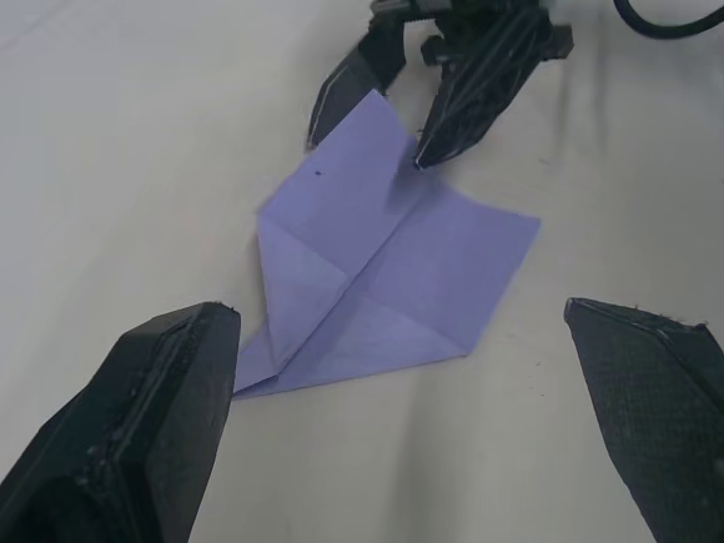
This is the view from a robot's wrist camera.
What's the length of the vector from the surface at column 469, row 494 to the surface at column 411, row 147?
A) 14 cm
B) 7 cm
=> A
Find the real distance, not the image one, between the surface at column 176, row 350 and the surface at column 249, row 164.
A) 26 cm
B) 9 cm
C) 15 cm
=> C
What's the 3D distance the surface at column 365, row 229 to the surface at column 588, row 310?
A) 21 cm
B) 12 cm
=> B
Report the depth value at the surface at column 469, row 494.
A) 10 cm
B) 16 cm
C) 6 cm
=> B
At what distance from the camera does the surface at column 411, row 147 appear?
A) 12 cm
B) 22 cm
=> B
